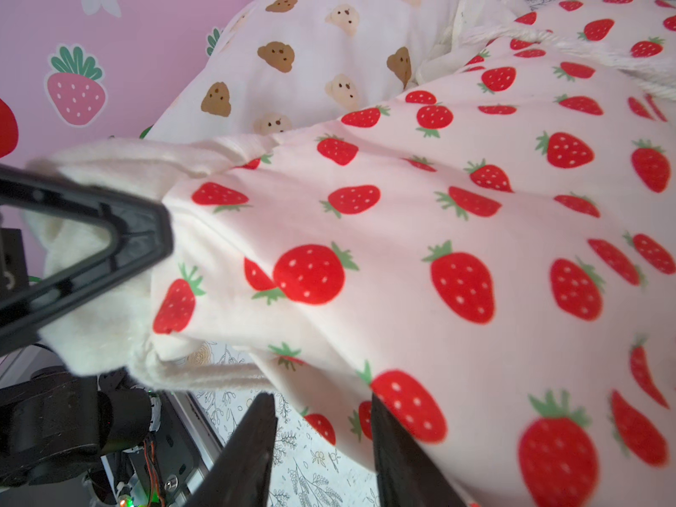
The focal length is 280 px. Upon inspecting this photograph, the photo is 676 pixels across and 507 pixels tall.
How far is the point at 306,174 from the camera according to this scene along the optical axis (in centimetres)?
10.8

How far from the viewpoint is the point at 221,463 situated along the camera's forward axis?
0.211ft

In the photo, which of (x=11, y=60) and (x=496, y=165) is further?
(x=11, y=60)

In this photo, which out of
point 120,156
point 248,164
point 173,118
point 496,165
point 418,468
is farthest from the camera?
point 173,118

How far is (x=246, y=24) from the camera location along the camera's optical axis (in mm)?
323

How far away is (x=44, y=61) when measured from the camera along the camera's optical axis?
332mm

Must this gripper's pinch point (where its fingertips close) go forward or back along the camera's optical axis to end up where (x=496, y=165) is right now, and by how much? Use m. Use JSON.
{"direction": "forward", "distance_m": 0.041}

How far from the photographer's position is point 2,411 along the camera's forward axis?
0.21 m

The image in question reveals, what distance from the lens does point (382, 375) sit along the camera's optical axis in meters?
0.07

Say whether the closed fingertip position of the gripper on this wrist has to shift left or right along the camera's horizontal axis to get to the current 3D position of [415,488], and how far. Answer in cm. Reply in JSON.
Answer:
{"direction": "right", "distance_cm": 2.1}

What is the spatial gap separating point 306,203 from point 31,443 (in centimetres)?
30.6

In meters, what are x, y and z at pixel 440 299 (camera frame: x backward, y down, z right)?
(-0.082, 0.012, 0.029)

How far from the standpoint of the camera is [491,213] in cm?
10.3

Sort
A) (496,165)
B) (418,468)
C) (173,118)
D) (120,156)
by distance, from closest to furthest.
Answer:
(418,468), (120,156), (496,165), (173,118)

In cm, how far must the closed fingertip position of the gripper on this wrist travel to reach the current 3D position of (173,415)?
33.7

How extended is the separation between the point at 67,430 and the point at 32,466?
31 millimetres

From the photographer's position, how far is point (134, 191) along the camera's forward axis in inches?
3.34

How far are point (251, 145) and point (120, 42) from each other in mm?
449

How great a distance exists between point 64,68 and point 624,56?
1.924 feet

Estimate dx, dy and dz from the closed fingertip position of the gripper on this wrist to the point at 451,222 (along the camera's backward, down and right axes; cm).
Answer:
(-0.1, -6.0, 4.2)

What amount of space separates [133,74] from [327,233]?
1.664ft

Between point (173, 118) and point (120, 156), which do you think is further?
point (173, 118)

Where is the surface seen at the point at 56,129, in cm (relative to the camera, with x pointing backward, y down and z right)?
(-36.8, -16.0, -39.0)

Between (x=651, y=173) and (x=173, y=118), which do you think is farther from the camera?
(x=173, y=118)

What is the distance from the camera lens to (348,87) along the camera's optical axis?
0.29 metres

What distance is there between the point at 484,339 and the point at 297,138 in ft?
0.32

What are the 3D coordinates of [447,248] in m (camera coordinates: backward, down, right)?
(-0.091, -0.002, 0.034)
